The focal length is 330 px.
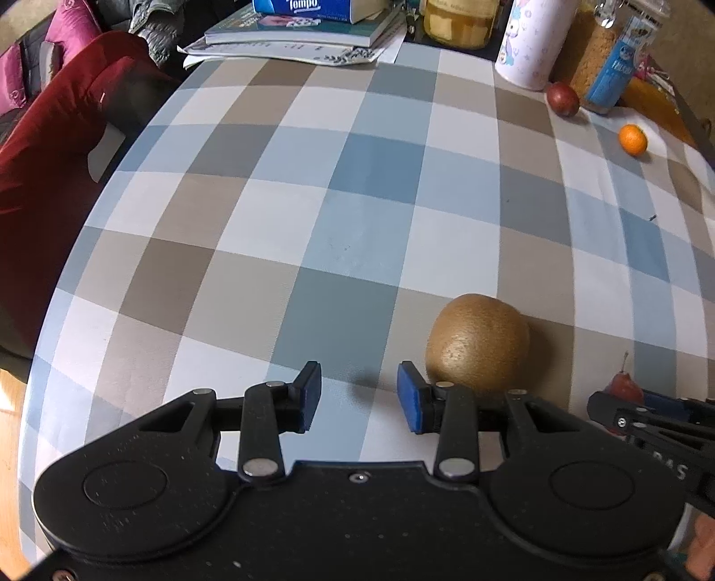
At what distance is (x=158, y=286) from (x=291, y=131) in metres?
0.167

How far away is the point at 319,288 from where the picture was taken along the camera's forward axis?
0.207m

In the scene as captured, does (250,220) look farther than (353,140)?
No

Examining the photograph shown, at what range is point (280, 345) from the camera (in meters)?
0.194

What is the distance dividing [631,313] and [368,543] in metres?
0.266

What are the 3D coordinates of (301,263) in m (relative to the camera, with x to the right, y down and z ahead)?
(-0.038, -0.018, 0.213)

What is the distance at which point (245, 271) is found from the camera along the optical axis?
0.693 feet

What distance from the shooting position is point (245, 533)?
42 millimetres

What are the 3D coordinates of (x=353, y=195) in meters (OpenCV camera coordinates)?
(-0.005, -0.069, 0.233)

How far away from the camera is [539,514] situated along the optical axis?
0.140ft

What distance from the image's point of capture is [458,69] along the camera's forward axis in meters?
0.302

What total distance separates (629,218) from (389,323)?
0.833ft

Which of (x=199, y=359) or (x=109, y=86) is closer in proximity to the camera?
(x=199, y=359)

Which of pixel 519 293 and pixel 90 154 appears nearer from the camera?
pixel 519 293

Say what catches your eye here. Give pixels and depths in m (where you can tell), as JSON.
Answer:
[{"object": "red cushioned chair", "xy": [48, 148]}, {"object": "pear", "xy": [626, 386], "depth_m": 0.153}, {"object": "kiwi", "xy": [478, 342], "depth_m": 0.155}]

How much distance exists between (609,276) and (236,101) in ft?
1.230

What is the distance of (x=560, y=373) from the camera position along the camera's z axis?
185 mm

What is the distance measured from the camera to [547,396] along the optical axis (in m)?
0.181
